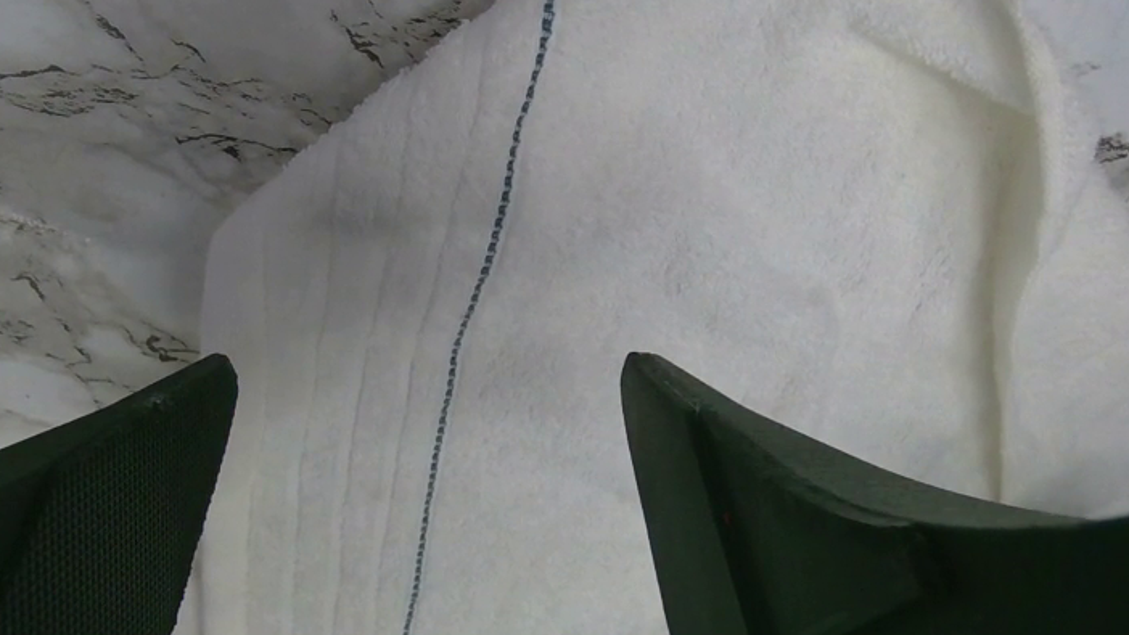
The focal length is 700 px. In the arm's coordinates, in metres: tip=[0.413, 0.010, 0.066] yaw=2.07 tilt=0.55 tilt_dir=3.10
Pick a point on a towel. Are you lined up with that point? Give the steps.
Towel: pixel (732, 161)
Going straight down, the gripper lands at: (378, 278)
Error right in the picture: about 0.111 m
Error up in the picture: about 0.025 m
Picture right, in the arm's axes = (cos(yaw), sin(yaw)) = (cos(2.07), sin(2.07)) = (-0.479, 0.878)
Picture up, in the arm's axes = (-sin(yaw), cos(yaw)) = (-0.878, -0.479)
Move = error right * picture right + error up * picture up = 0.111 * (-0.479, 0.878) + 0.025 * (-0.878, -0.479) = (-0.075, 0.085) m
Target = tip + move = (0.413, 0.010) + (-0.075, 0.085) = (0.338, 0.095) m
Length of the move = sqrt((-0.075)^2 + 0.085^2) = 0.113 m
Lined up (within 0.02 m)? 0.113 >= 0.02, so no
